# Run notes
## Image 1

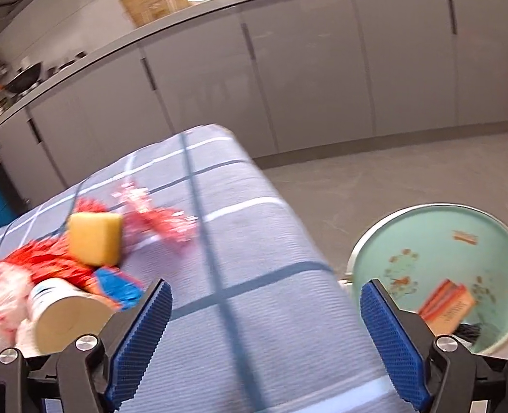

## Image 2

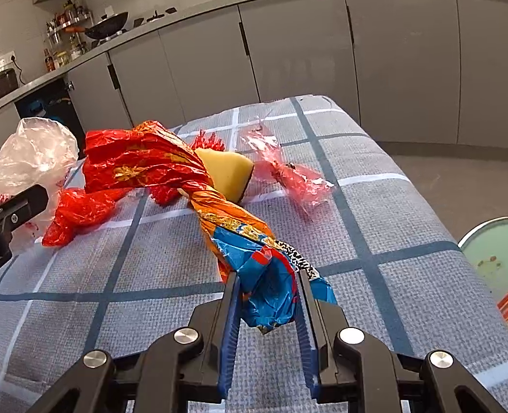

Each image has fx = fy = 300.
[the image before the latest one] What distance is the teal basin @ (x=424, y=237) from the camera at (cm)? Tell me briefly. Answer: About 37.0cm from the camera.
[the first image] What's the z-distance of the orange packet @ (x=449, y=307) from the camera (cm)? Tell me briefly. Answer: Looks like 33.6cm.
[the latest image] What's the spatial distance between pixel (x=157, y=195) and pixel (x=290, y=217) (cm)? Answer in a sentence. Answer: The distance is about 14.8cm.
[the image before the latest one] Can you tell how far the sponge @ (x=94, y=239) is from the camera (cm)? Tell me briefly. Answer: Depth: 26.2cm.
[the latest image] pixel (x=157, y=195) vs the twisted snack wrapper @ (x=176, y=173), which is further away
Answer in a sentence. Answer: It would be pixel (x=157, y=195).
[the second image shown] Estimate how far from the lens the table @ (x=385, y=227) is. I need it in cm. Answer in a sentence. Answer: The depth is 21.8cm.
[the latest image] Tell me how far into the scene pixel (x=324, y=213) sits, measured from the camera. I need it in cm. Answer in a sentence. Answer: It's 25.2cm away.
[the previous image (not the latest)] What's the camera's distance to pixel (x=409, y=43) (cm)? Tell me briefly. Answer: Maybe 92.0cm.
